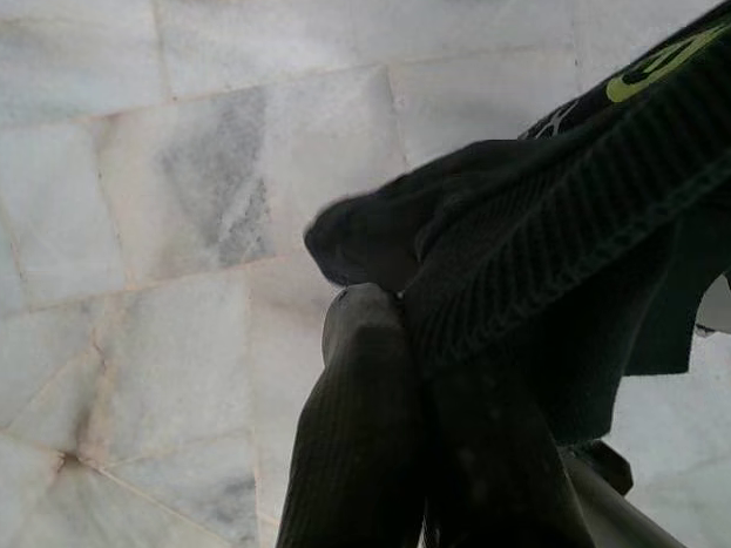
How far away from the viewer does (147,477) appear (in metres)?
0.685

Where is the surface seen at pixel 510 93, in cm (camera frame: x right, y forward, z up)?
(20.8, 67.1, 25.7)

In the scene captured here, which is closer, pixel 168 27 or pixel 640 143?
pixel 640 143

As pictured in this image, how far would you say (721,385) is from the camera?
676 mm

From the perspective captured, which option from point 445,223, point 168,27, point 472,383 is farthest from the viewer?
point 168,27

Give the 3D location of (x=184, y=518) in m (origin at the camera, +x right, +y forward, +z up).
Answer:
(-0.259, 0.685, -0.350)

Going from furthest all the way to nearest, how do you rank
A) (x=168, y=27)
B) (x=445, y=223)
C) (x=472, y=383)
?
(x=168, y=27)
(x=445, y=223)
(x=472, y=383)

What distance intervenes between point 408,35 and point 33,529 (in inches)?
34.48

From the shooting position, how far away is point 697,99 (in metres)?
0.073

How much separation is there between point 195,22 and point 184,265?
337 millimetres

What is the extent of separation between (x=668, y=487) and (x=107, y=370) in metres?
0.813

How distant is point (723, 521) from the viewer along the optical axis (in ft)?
2.214

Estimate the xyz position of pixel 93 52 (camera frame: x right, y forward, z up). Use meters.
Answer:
(-0.374, 0.654, 0.305)

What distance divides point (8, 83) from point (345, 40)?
18.24 inches

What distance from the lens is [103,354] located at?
0.669 meters

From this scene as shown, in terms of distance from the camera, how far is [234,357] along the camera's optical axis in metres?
0.676

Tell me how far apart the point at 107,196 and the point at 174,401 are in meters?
0.301

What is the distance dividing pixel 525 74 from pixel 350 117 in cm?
25.8

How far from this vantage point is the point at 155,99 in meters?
0.656

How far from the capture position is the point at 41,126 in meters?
0.654

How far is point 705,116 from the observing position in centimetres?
7.2

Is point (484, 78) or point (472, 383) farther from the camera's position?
point (484, 78)

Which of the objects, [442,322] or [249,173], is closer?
[442,322]
